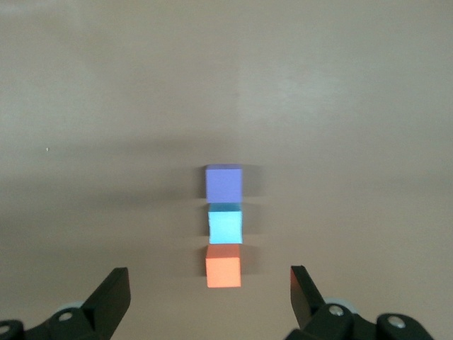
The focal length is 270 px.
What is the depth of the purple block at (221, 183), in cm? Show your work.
Physical size ≈ 6.1 cm
Endpoints: (206, 183), (241, 183)
Size in the image = 241 - 206 = 35 px
Distance from the camera = focal length × physical size / size in the image = 270 × 6.1 / 35 = 47.1 cm
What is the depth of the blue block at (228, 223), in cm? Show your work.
Physical size ≈ 5.9 cm
Endpoints: (209, 223), (241, 223)
Size in the image = 241 - 209 = 32 px
Distance from the camera = focal length × physical size / size in the image = 270 × 5.9 / 32 = 49.8 cm
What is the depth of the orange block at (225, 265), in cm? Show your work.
Physical size ≈ 6.3 cm
Endpoints: (206, 266), (240, 265)
Size in the image = √((240 - 206)² + (266 - 265)²) = 34 px
Distance from the camera = focal length × physical size / size in the image = 270 × 6.3 / 34 = 50.0 cm
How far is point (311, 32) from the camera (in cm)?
47.7
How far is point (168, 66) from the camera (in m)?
0.49
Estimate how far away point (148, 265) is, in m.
0.57
